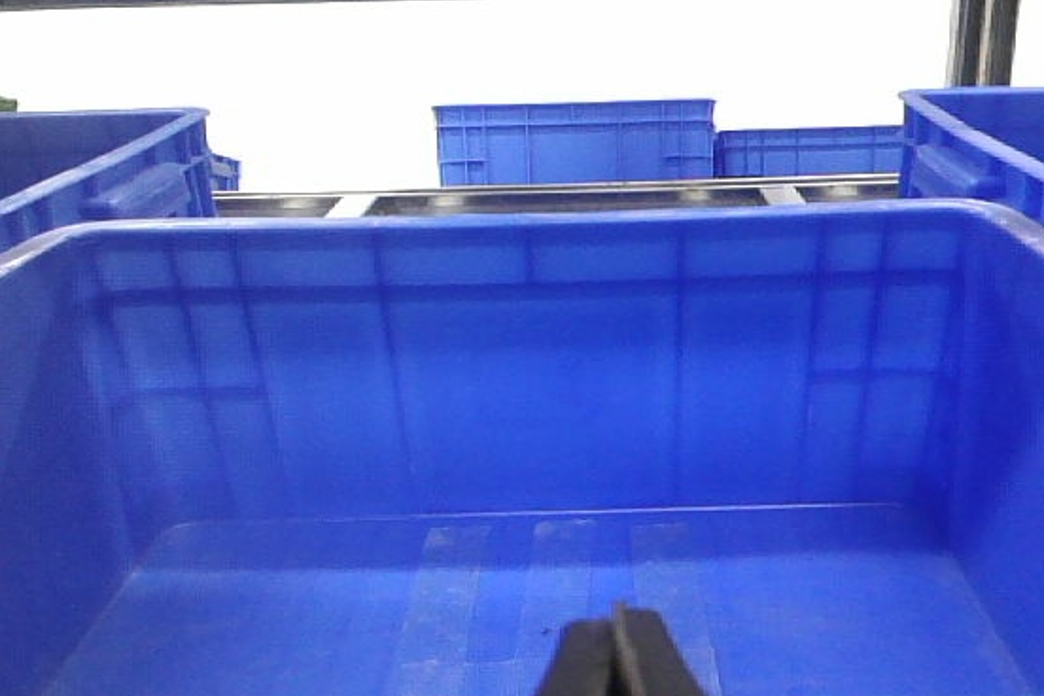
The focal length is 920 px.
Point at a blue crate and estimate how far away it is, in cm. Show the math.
Pixel: (583, 140)
Opposite edges: (438, 146), (714, 138)
Size in the image = √((714 - 438)² + (146 - 138)²) = 276 px
Real size ≈ 36.8 cm
Distance from the camera = focal length × real size / size in the image = 920 × 36.8 / 276 = 122.7 cm
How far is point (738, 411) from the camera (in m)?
0.448
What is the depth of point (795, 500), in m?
0.472
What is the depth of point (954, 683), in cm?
36.9
